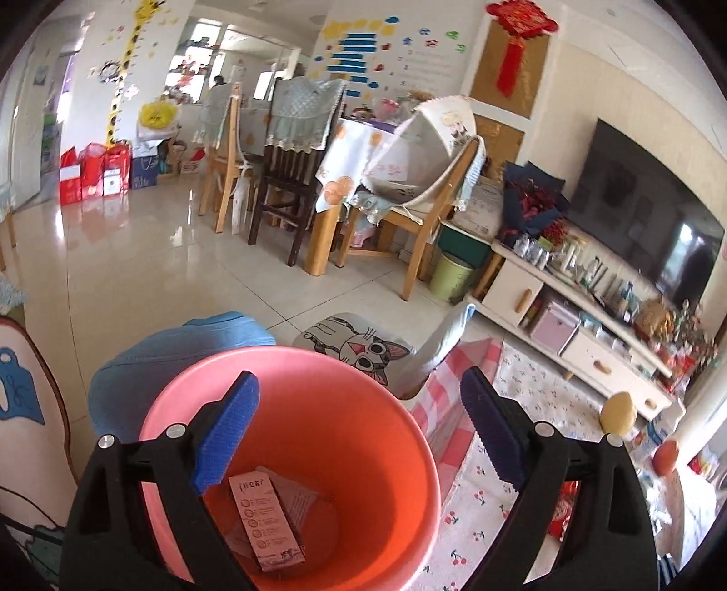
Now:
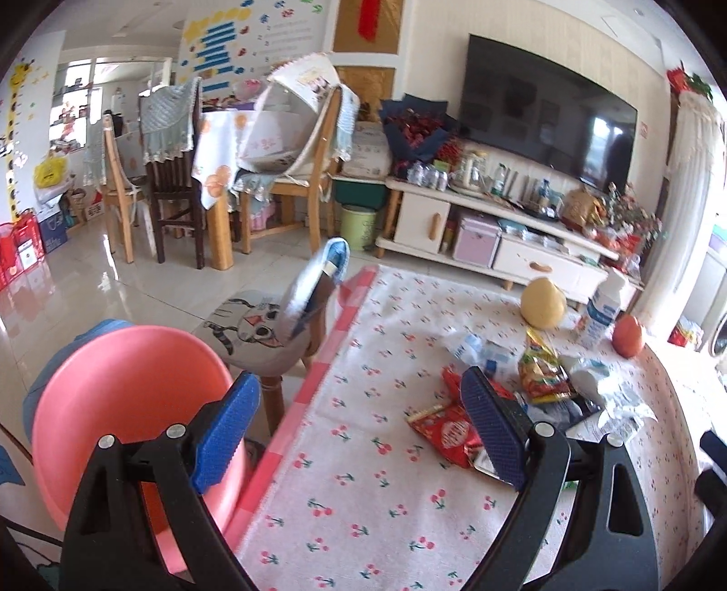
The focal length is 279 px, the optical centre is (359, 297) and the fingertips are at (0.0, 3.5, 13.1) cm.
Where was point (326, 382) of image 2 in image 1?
[471, 450]
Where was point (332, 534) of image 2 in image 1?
[463, 579]
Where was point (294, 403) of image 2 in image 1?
[444, 463]
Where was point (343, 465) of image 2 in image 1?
[478, 525]
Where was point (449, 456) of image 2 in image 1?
[549, 528]
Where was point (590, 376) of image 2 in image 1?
[644, 485]
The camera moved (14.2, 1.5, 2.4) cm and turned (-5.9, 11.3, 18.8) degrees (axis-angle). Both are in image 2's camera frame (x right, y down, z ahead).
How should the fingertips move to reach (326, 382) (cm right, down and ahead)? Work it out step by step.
Match in image 1: (471, 450)
Lens distortion: too large to triangulate
Depth ≈ 26.0 cm
Right of the camera ≈ -3.2 cm
Down from the camera ≈ 8.3 cm
From the fingertips = (right, down, depth) − fingertips = (-3.2, 8.3, 26.0) − (0.0, 3.5, 13.1) = (-3.2, 4.8, 12.9) cm
Between the fingers? no
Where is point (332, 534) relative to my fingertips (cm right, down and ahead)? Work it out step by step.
Match in image 1: (463, 579)
Lens distortion: too large to triangulate
Depth ≈ 14.0 cm
Right of the camera ≈ -1.8 cm
Down from the camera ≈ 16.4 cm
From the fingertips = (right, down, depth) − fingertips = (-1.8, 16.4, 14.0) − (0.0, 3.5, 13.1) = (-1.8, 12.9, 0.9) cm
Between the fingers? no
